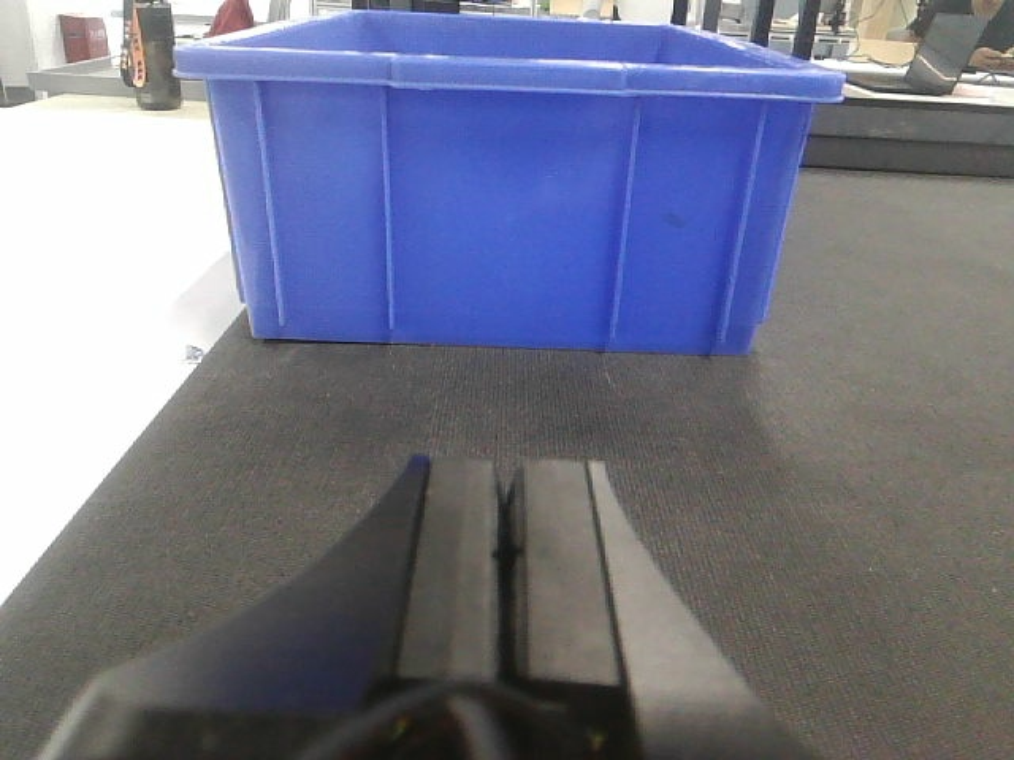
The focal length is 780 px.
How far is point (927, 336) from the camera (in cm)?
52.9
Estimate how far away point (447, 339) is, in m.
0.479
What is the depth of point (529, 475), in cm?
10.7
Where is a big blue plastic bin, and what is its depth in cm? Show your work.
Position in the image: (484, 181)
Opposite edges: (223, 171), (791, 191)
Size in pixels = sqrt((791 - 223)^2 + (191 - 171)^2) = 568 px
True size ≈ 31.3 cm
Distance = focal length * true size / size in pixels = 780 * 31.3 / 568 = 43.0 cm
